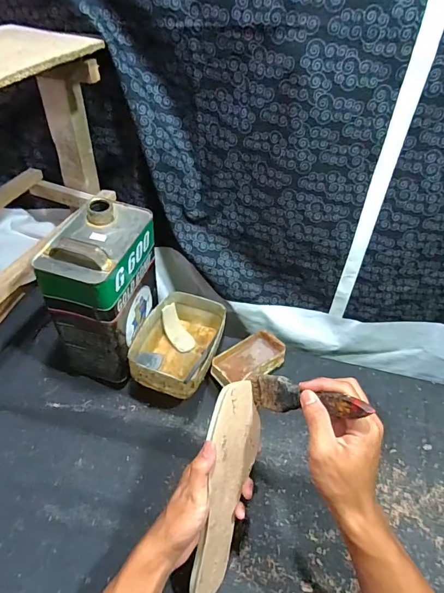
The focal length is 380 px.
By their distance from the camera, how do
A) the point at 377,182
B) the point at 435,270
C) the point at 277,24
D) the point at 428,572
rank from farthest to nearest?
1. the point at 435,270
2. the point at 377,182
3. the point at 277,24
4. the point at 428,572

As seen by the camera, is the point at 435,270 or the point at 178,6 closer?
the point at 178,6

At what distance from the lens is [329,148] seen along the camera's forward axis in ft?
1.999

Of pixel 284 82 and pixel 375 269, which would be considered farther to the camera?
pixel 375 269

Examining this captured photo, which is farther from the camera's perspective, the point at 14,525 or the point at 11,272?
the point at 11,272

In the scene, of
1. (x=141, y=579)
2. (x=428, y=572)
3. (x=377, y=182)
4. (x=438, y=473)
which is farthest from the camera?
(x=377, y=182)

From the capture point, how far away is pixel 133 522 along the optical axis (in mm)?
493

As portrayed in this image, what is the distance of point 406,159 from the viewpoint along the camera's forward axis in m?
0.610

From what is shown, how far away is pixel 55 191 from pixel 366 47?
23.52 inches

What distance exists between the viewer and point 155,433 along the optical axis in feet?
1.954

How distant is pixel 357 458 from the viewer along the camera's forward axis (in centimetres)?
33.9

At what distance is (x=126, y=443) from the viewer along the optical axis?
57.2 centimetres

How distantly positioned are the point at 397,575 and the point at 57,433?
0.466 metres

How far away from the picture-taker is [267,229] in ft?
2.432

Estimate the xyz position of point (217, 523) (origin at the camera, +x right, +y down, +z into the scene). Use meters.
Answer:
(-0.005, 0.243, 0.411)

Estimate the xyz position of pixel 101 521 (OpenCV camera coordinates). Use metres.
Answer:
(-0.154, 0.288, 0.492)

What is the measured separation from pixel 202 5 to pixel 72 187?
39.1cm

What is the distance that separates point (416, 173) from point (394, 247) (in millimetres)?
137

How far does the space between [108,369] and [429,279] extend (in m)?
0.623

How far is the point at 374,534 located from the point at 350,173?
1.686 feet

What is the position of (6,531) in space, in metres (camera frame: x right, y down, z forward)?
(-0.268, 0.291, 0.478)

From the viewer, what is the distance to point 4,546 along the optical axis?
0.465m

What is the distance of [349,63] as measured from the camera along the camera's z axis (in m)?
0.532
